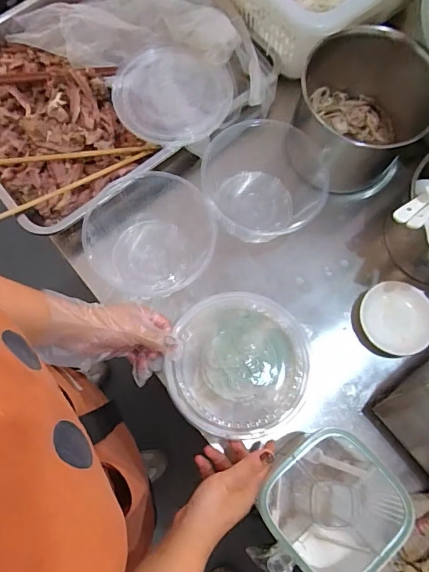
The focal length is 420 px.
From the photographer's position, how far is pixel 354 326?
56.7 cm

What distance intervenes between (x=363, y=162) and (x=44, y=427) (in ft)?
1.788

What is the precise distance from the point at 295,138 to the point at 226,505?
19.43 inches

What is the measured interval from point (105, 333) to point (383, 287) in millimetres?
378

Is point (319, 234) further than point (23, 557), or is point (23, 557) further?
point (319, 234)

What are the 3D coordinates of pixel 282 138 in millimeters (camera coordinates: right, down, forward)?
(99, -218, 657)

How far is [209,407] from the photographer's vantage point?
0.448 meters

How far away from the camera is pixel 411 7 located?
2.564 feet

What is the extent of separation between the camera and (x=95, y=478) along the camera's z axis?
0.232 metres

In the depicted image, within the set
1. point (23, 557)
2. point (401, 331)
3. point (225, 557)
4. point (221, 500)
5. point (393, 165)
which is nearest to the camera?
point (23, 557)

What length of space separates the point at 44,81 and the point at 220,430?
53.6cm

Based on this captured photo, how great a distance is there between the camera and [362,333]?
563 mm

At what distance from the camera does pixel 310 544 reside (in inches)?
17.93

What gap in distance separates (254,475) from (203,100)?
0.497 meters

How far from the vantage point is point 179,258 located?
1.904 feet

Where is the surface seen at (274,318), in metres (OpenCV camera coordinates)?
(0.067, 0.039, 0.478)

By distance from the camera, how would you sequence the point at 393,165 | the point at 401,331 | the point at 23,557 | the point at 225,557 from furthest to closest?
1. the point at 225,557
2. the point at 393,165
3. the point at 401,331
4. the point at 23,557

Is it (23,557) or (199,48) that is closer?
(23,557)

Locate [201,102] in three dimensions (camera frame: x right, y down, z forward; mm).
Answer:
(-20, -255, 610)

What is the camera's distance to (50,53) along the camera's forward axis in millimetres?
625

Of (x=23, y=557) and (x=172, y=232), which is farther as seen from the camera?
(x=172, y=232)

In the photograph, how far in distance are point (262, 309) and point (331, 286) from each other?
160mm

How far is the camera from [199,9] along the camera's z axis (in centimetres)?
59.8
